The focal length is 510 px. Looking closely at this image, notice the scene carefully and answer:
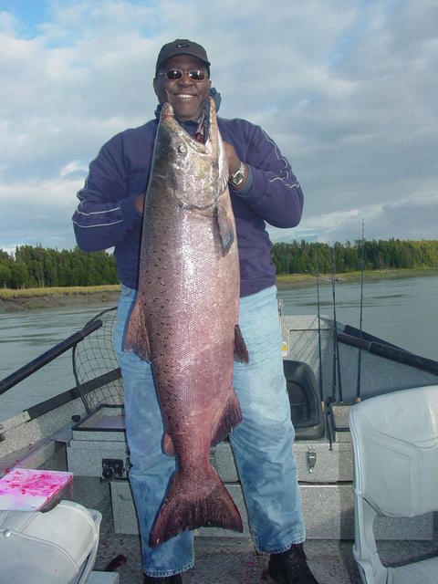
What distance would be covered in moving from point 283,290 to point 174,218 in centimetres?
4325

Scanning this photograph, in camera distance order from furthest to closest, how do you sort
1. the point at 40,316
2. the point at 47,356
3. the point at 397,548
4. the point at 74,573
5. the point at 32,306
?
the point at 32,306
the point at 40,316
the point at 47,356
the point at 397,548
the point at 74,573

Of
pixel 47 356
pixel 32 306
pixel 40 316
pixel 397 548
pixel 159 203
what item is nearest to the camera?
pixel 159 203

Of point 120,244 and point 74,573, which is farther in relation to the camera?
point 120,244

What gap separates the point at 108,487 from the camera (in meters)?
4.21

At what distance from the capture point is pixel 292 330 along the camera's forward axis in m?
6.03

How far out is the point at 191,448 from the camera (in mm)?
2486

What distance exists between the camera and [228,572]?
120 inches

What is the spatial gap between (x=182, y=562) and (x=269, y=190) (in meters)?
2.05

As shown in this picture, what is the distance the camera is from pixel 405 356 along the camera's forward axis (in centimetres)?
438

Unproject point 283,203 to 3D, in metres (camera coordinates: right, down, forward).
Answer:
(0.33, -0.45, 2.58)

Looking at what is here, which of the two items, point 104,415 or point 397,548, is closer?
point 397,548

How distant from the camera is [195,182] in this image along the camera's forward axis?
234 cm

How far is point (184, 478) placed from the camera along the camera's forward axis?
250 centimetres

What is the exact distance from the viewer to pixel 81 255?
50.7 meters

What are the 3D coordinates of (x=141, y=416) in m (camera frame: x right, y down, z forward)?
(-0.41, 0.67, 2.72)

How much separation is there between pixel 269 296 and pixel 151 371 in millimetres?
757

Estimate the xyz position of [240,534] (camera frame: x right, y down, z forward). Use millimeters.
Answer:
(142, 1602, 3363)

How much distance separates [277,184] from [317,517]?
2.10m

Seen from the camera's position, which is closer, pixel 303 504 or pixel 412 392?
pixel 412 392

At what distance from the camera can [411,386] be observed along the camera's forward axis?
200 inches

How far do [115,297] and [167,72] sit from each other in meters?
42.8

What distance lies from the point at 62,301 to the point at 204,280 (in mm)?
40589
